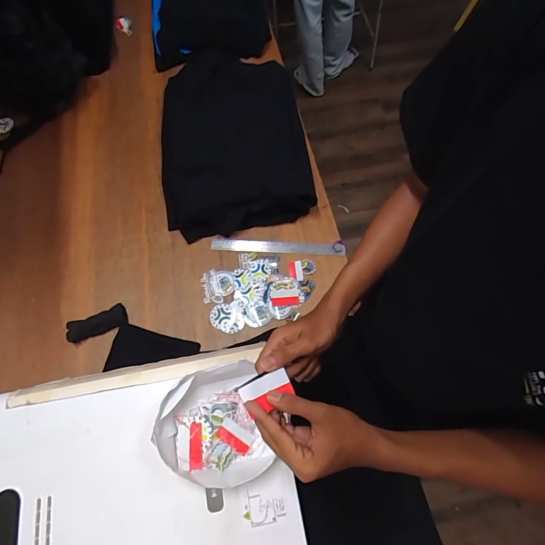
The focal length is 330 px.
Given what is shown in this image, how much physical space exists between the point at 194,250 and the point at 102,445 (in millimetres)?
452

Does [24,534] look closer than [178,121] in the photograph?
Yes

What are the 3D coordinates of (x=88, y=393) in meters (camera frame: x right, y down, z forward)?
(-0.300, 0.197, 0.540)

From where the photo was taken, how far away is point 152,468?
1.663 feet

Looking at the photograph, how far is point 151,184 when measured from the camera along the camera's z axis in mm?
890

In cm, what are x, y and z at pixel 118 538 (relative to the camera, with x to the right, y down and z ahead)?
(-22.2, 38.3, 47.5)

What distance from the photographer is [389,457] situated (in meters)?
0.36

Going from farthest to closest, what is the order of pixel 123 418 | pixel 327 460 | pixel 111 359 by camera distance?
pixel 111 359
pixel 123 418
pixel 327 460

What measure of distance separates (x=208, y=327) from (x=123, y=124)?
26.73 inches

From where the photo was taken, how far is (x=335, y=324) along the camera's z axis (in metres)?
0.42

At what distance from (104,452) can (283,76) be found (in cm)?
131.3

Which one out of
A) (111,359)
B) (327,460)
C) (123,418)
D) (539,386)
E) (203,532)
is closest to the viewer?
(539,386)

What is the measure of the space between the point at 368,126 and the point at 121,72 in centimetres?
148.5

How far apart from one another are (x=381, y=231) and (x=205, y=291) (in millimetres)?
452

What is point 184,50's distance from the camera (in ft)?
3.44

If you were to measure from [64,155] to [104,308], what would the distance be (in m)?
0.46

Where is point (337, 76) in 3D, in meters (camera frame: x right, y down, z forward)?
(0.428, -1.287, 2.186)

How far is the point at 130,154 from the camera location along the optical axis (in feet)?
3.11

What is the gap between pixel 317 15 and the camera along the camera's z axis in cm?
176.9

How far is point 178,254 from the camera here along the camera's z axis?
0.82 m

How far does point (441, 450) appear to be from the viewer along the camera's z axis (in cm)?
35.9

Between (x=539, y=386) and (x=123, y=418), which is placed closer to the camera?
(x=539, y=386)

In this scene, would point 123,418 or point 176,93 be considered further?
point 176,93
